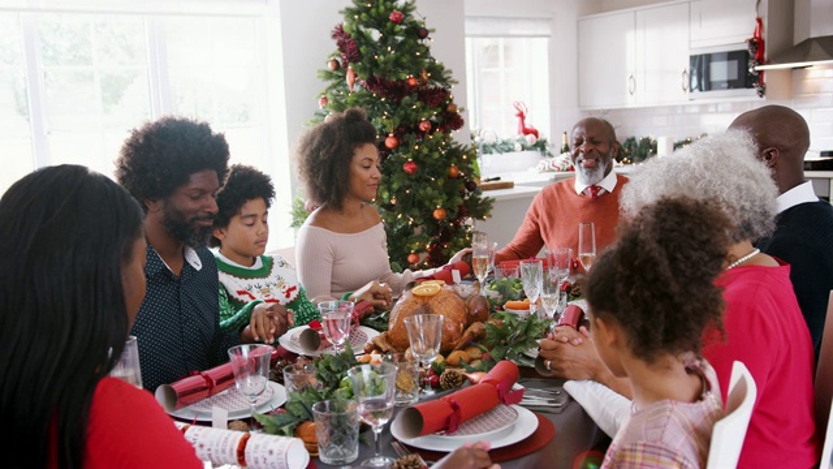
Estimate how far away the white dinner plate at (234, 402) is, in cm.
159.7
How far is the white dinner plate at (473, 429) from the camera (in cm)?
139.9
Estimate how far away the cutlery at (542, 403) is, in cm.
160.7
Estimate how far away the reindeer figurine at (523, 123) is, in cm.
713.7
